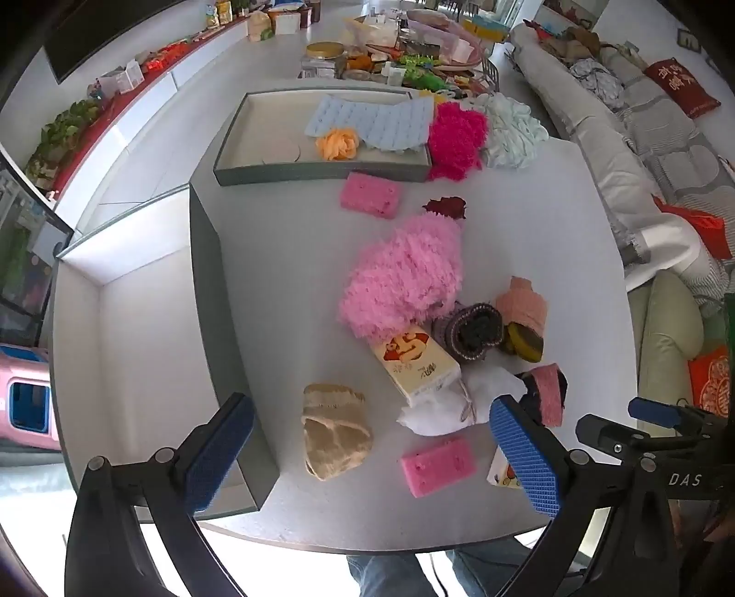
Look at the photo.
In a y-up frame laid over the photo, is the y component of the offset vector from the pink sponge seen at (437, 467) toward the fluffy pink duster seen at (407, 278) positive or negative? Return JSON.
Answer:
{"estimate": "positive"}
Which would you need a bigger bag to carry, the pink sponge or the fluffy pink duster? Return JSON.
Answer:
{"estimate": "the fluffy pink duster"}
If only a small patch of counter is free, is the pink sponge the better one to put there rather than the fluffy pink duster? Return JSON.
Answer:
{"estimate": "yes"}
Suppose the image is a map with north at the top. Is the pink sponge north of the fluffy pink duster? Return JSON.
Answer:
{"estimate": "no"}
